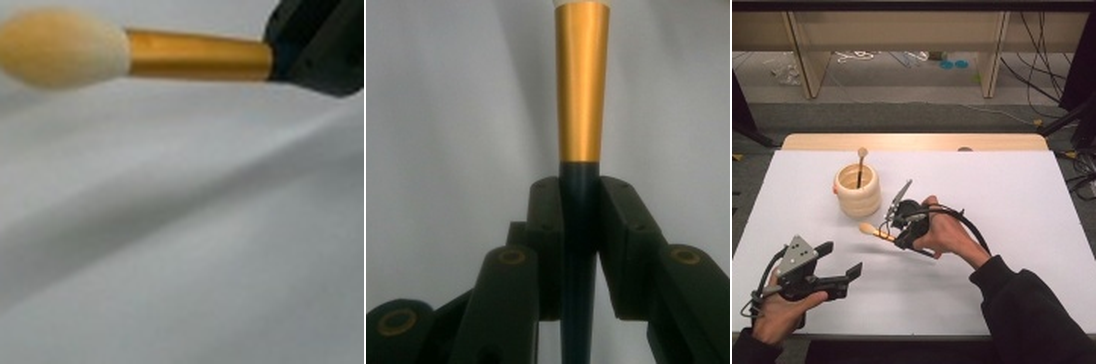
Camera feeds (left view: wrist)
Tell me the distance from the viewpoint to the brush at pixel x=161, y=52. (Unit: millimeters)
The brush at pixel x=161, y=52 lies at roughly 205 mm from the camera.
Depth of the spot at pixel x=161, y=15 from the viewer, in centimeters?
The range from the camera to the spot at pixel x=161, y=15 is 30.6 cm.
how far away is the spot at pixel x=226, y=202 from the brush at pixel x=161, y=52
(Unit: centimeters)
The actual distance between the brush at pixel x=161, y=52 and the spot at pixel x=226, y=202 is close to 6.0 cm.
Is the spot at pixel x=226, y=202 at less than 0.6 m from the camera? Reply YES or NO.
YES
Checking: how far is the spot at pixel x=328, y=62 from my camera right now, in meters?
The camera is separated from the spot at pixel x=328, y=62 by 0.213 m.
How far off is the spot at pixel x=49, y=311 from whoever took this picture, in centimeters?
The z-distance from the camera to the spot at pixel x=49, y=311 is 21.1 cm.
